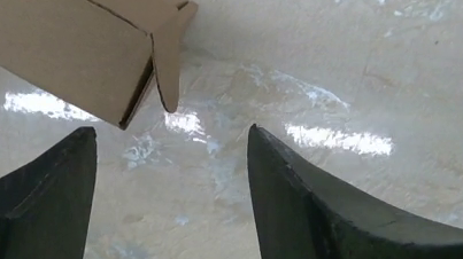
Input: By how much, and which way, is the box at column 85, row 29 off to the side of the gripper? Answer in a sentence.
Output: The lateral move that lines the hand up with the box at column 85, row 29 is 3.4 cm to the left.
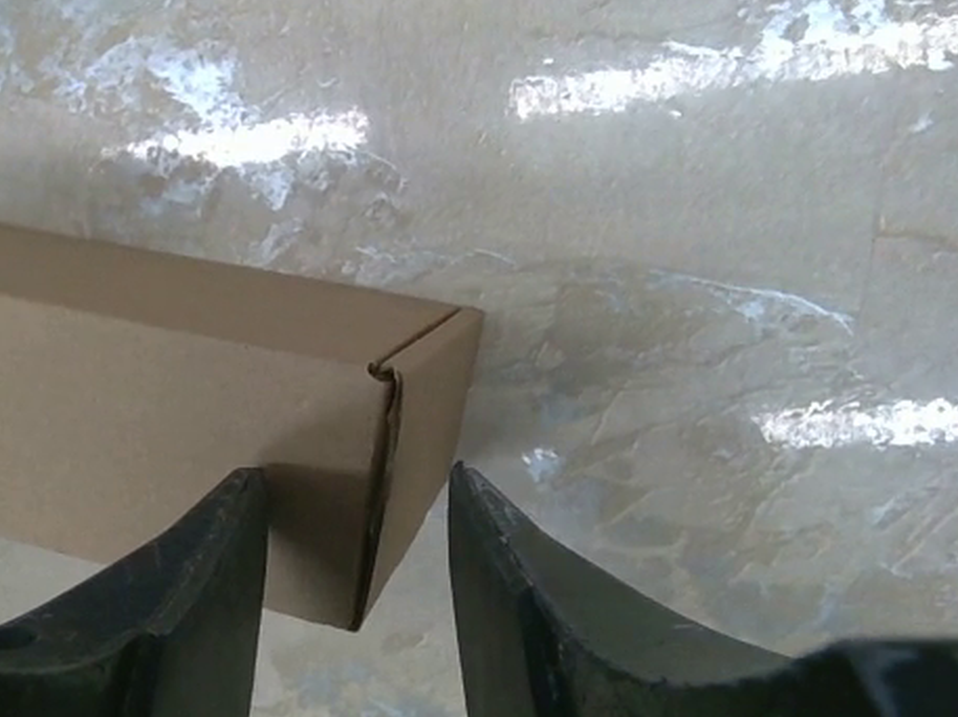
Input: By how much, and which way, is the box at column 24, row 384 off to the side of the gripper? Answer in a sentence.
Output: The lateral move that lines the hand up with the box at column 24, row 384 is 6.5 cm to the left.
